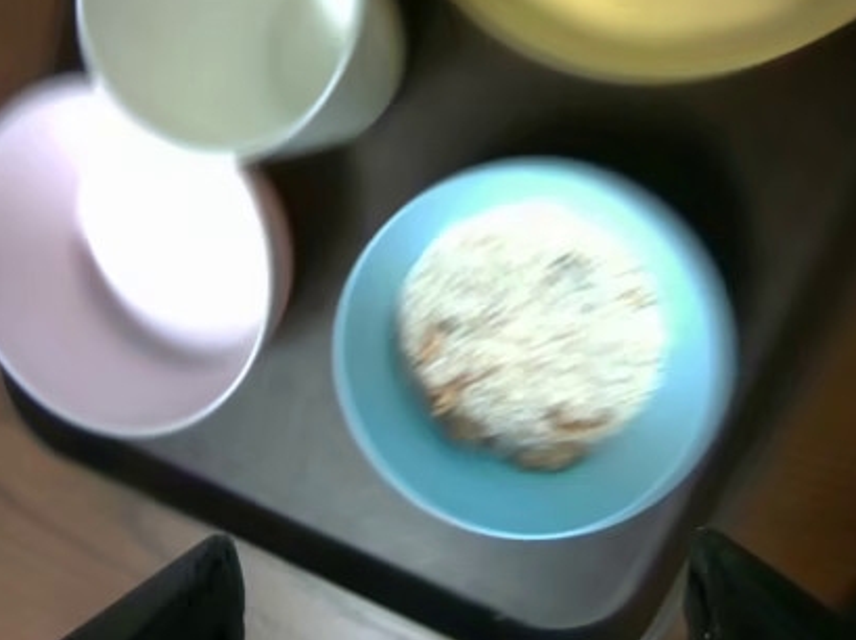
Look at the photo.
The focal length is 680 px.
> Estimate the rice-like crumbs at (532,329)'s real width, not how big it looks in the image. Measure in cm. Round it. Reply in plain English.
The rice-like crumbs at (532,329) has a width of 10 cm.
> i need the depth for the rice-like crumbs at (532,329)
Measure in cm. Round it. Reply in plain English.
The rice-like crumbs at (532,329) lies at roughly 25 cm from the camera.
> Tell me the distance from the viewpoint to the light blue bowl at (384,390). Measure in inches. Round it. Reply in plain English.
The light blue bowl at (384,390) is at a depth of 10 in.
